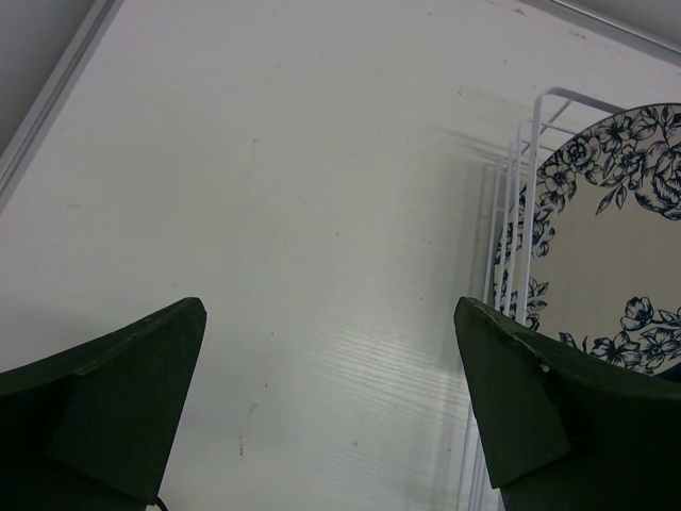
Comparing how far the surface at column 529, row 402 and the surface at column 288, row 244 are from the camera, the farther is the surface at column 288, row 244.
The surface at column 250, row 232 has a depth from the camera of 38.5 cm.
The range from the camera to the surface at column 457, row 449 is 36.9 cm.
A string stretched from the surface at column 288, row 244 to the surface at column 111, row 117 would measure 20.7 cm.
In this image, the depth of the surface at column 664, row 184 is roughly 27.9 cm.
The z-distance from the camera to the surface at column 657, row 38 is 53.8 cm.
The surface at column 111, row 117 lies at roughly 38.9 cm from the camera.
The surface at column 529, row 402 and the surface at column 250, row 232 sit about 32.6 cm from each other.
